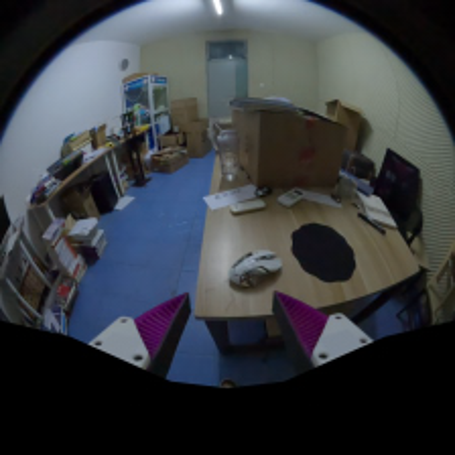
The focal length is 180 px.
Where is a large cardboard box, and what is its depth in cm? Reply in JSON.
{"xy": [289, 143], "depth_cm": 57.3}
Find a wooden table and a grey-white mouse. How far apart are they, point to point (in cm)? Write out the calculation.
Wooden table: at (305, 291), depth ≈ 35.2 cm
Grey-white mouse: at (254, 267), depth ≈ 36.5 cm
Offset across the image ≈ 13.1 cm
Depth offset = 36.5 − 35.2 = 1.3 cm
Distance = √(offset across the image² + depth offset²) = √(13.1² + 1.3²) = 13.2 cm
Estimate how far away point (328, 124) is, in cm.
52.3
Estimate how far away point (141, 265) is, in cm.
130.0
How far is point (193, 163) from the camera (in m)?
2.934
